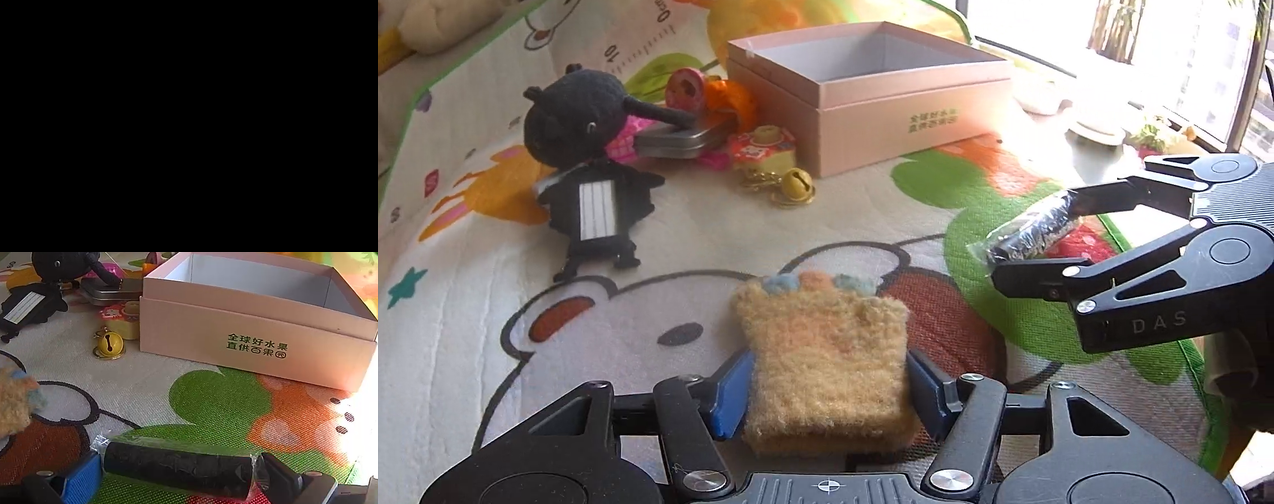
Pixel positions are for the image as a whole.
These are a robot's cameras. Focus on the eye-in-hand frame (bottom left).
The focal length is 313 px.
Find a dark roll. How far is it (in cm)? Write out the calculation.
Position in the image: (178, 469)
Endpoints: (175, 488), (180, 450)
Span in pixels = sqrt((180 - 175)**2 + (488 - 450)**2) = 38 px
Real span ~ 1.6 cm
Distance = focal length * real span / span in pixels = 313 * 1.6 / 38 = 13.2 cm
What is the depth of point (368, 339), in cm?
21.3
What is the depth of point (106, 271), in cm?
33.6
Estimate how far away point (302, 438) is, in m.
0.196
